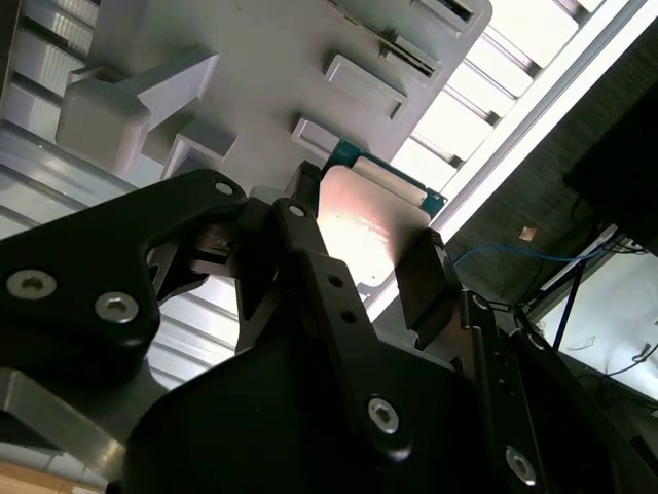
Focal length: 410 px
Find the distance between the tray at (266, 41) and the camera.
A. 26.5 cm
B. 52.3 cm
A.
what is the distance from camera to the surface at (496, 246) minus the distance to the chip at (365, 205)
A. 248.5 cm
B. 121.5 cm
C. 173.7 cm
B.
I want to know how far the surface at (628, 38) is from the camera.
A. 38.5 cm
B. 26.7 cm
B.
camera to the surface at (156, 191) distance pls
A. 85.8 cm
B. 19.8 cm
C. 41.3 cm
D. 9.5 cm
D.
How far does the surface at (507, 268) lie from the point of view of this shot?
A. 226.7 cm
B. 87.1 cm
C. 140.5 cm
C.
